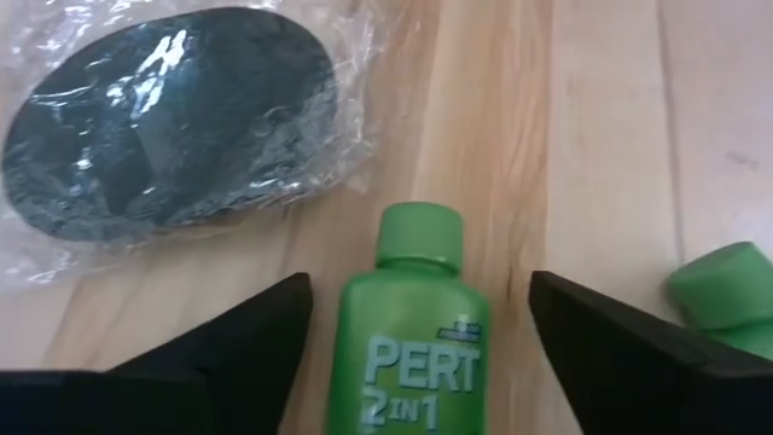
- Suppose a gust pushed the dark grey round disc rightward in the camera's view. Would that bring it nearer to the bottle seen at column 412, row 336 side to side?
[A] yes [B] no
- A
- If the dark grey round disc were moved halfway toward the bottle seen at column 412, row 336, would it then be left of the bottle seen at column 412, row 336 in the camera's view?
[A] yes [B] no
- A
- For a loop over y counting down from height-1 in top-left-origin pixel coordinates, which is reached first, the bottle seen at column 412, row 336 or the dark grey round disc?
[A] the bottle [B] the dark grey round disc
- A
